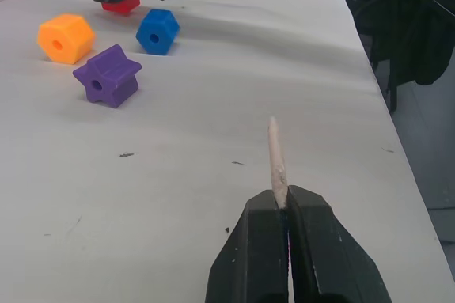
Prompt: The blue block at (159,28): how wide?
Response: 2.8 cm

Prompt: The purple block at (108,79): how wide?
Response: 3.8 cm

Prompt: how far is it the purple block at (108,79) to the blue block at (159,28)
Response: 8.0 cm

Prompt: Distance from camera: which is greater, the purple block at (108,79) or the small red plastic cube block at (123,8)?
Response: the small red plastic cube block

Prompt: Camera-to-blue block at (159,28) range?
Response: 25.0 cm

